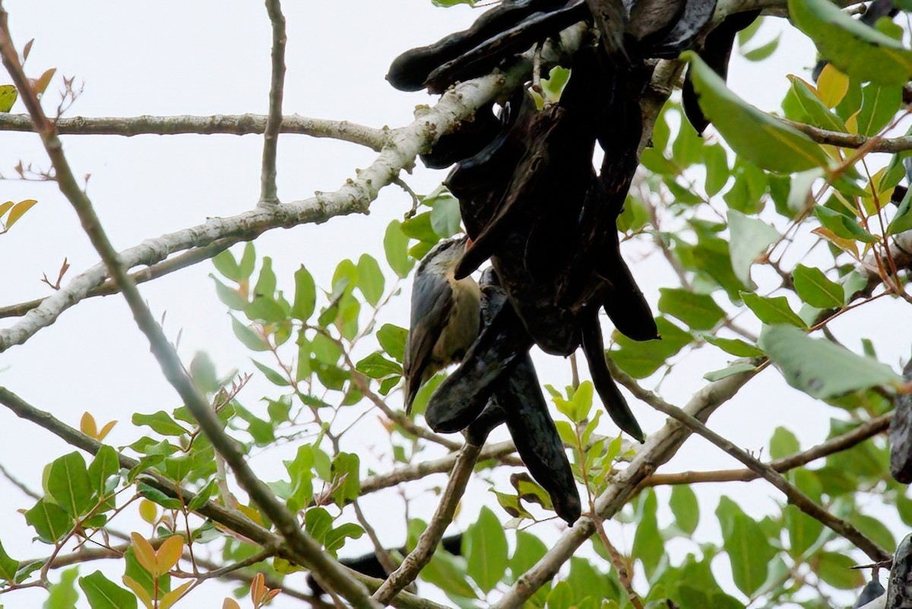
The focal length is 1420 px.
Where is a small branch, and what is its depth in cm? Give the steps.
Location: (758, 467)
Edge pixels: (612, 369), (886, 558)
Size in the image = sqrt((886 - 612)^2 + (558 - 369)^2) = 333 px
Actual size ≈ 25.0 cm
Depth = focal length * actual size / size in the image = 1420 * 25.0 / 333 = 106.6 cm
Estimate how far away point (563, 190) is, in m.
0.791
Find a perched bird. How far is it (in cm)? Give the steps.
Location: (438, 315)
Edge pixels: (410, 410), (457, 239)
Size in the image = sqrt((457 - 410)^2 + (410 - 239)^2) = 177 px
Actual size ≈ 14.3 cm
Depth = focal length * actual size / size in the image = 1420 * 14.3 / 177 = 114.7 cm
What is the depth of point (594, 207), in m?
0.789
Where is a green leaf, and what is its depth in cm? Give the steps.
Location: (752, 126)
Edge pixels: (681, 56), (811, 168)
Size in the image = sqrt((811 - 681)^2 + (168 - 56)^2) = 172 px
Actual size ≈ 7.9 cm
Depth = focal length * actual size / size in the image = 1420 * 7.9 / 172 = 65.2 cm
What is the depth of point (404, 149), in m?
0.783
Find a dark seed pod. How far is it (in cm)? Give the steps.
Location: (606, 379)
Edge pixels: (585, 316), (640, 441)
Size in the image = sqrt((640 - 585)^2 + (441 - 316)^2) = 137 px
Actual size ≈ 8.1 cm
Depth = focal length * actual size / size in the image = 1420 * 8.1 / 137 = 84.0 cm
